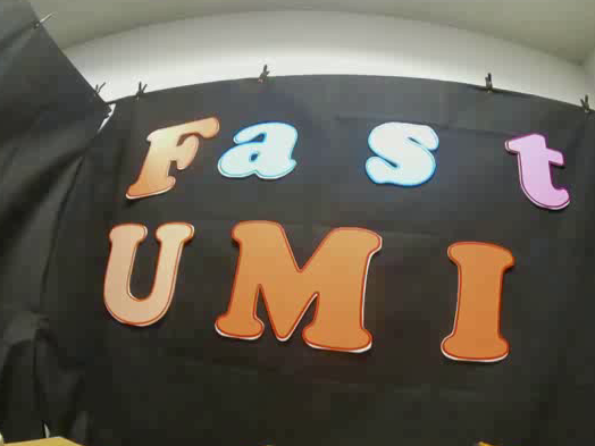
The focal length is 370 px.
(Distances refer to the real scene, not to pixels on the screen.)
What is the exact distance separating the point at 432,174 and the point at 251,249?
20.25 inches

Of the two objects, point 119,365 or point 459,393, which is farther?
point 119,365

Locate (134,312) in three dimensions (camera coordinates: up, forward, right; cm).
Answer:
(-25.5, 94.6, -46.5)

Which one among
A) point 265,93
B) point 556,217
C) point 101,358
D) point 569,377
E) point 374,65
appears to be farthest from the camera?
point 374,65

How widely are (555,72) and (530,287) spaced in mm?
1367

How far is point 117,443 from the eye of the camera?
0.78 m

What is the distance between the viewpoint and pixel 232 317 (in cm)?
85.2

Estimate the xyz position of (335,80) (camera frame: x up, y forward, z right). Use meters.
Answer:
(0.578, 1.216, 0.103)

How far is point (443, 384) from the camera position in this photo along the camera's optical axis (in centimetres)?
65.7

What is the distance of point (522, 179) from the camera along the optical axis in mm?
877

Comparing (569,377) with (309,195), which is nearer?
(569,377)

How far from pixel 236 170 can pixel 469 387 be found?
894mm

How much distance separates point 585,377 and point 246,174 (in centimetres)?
106.1

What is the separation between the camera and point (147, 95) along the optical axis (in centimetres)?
145.0

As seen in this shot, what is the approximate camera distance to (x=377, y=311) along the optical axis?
77.4 centimetres

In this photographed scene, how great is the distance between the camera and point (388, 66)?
4.555ft

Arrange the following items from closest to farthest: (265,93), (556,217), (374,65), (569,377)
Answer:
(569,377), (556,217), (265,93), (374,65)

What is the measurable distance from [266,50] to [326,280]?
4.261ft

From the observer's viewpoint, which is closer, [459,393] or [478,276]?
[459,393]

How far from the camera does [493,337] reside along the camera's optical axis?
0.68 meters

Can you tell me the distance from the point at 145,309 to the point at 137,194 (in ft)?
1.43

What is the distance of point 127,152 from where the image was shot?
4.190 ft

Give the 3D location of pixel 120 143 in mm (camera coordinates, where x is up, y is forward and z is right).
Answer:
(380, 1308, -689)
